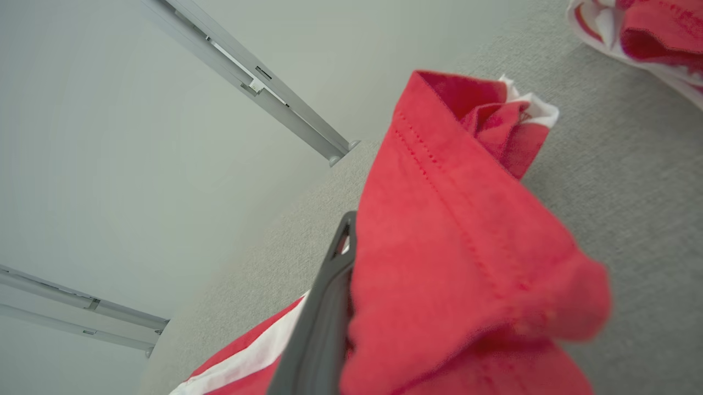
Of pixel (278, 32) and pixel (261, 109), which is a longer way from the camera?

pixel (261, 109)

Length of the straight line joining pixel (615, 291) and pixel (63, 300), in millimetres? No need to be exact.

1428

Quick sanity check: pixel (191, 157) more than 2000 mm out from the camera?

no

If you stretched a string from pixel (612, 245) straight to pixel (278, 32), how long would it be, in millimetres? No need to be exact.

587

